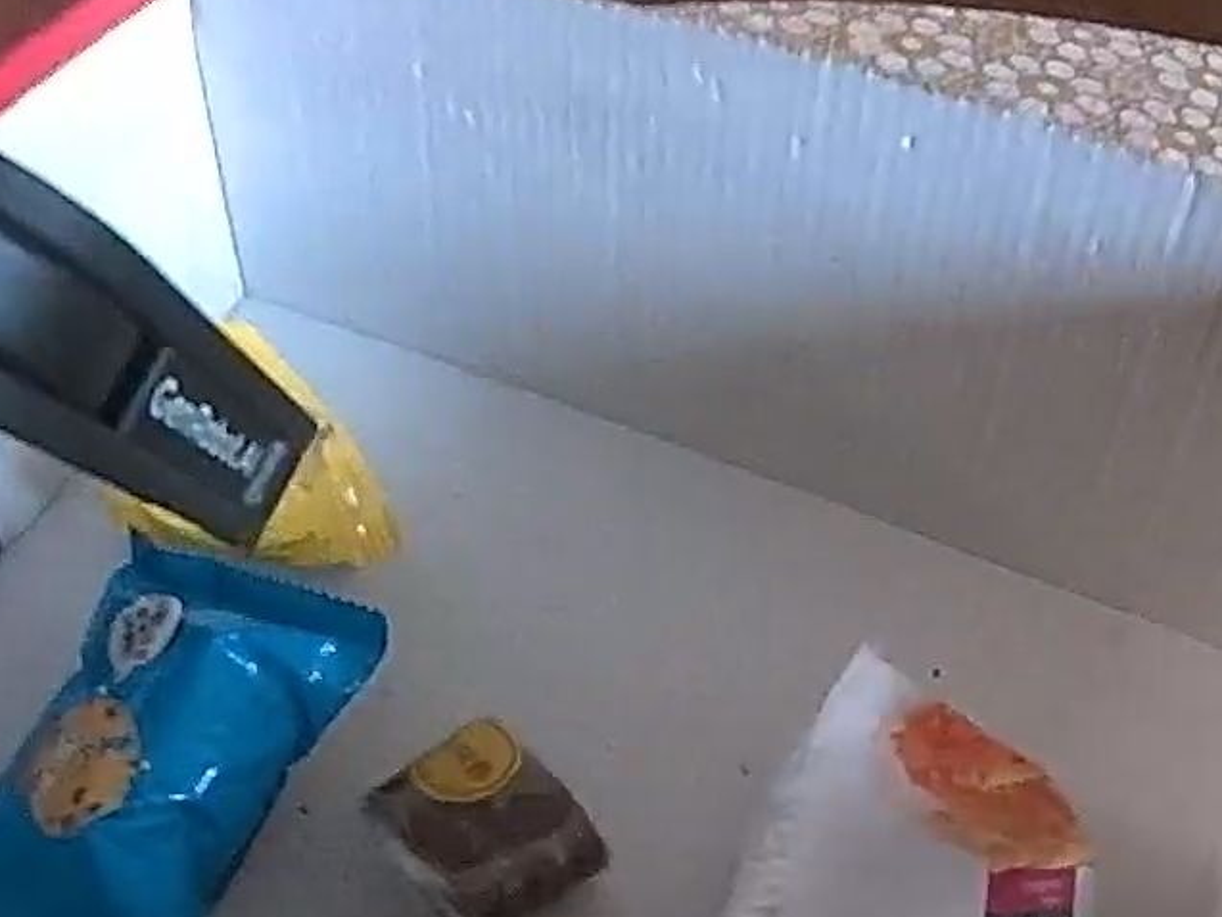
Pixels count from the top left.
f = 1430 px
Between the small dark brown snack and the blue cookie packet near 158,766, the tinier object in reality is the small dark brown snack.
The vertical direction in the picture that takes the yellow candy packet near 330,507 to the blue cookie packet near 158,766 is down.
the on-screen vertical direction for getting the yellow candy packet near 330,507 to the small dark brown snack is down
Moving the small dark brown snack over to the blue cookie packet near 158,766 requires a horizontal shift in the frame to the left.
